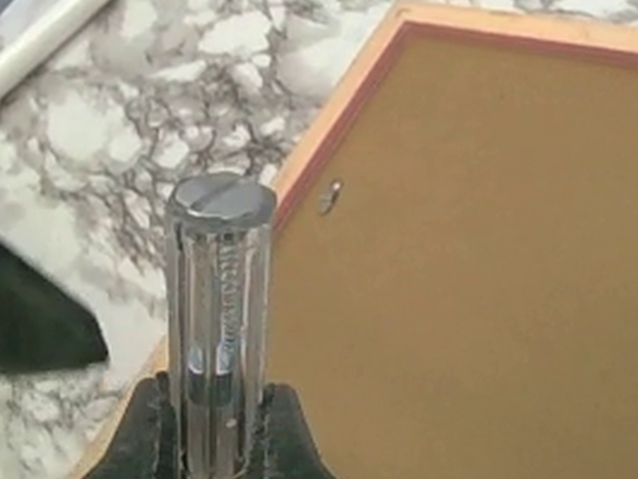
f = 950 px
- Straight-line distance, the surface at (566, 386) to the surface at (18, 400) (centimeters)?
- about 30.1 cm
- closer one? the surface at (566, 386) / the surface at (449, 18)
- the surface at (566, 386)
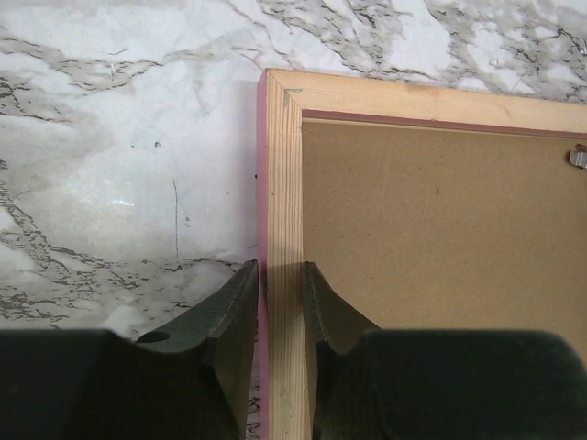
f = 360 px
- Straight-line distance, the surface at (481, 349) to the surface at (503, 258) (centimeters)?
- about 17.8 cm
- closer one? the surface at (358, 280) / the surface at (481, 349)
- the surface at (481, 349)
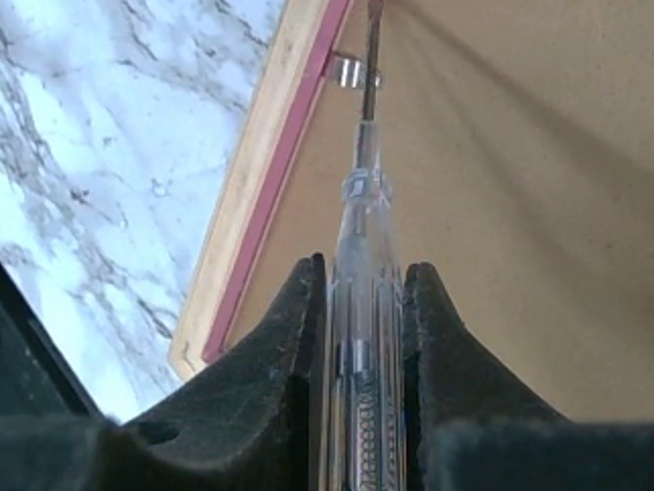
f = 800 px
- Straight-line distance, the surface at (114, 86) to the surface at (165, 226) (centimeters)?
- about 5.9 cm
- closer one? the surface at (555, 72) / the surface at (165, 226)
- the surface at (555, 72)
